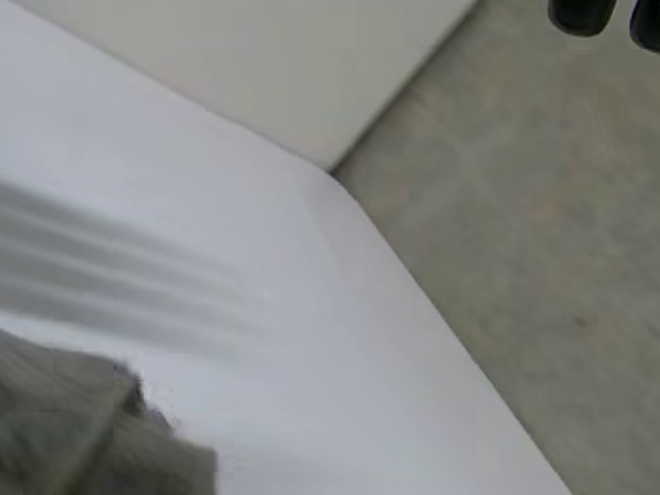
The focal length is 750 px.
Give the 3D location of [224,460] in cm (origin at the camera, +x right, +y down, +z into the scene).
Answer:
(-4.6, 9.4, 32.8)

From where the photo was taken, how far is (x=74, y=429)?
0.27 metres

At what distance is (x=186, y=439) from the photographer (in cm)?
32.1

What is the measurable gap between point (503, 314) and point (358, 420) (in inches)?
12.11

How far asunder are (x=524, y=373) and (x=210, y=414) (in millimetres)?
410

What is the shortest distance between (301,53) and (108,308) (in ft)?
1.61

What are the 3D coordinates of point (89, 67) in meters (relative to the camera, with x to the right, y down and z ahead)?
(-0.196, -0.147, 0.613)

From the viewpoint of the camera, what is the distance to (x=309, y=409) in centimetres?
41.5

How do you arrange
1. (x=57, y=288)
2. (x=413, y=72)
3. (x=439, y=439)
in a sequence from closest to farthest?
(x=57, y=288) < (x=439, y=439) < (x=413, y=72)

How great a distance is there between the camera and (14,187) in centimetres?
38.2

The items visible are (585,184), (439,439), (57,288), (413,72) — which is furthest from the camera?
(413,72)

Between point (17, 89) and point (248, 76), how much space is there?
1.044ft

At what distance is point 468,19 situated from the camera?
2.811 feet

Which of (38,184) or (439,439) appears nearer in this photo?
(38,184)

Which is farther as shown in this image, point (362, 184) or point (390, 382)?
point (362, 184)

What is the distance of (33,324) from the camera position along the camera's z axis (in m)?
0.31

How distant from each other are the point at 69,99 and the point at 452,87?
0.46 metres

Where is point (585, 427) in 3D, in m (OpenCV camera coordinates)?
(0.218, 0.155, 0.629)

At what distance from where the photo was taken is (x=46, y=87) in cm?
51.6

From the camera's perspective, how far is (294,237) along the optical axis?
2.041ft

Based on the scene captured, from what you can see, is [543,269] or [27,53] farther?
[543,269]

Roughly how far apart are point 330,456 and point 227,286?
12.9 cm

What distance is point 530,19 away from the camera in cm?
79.7
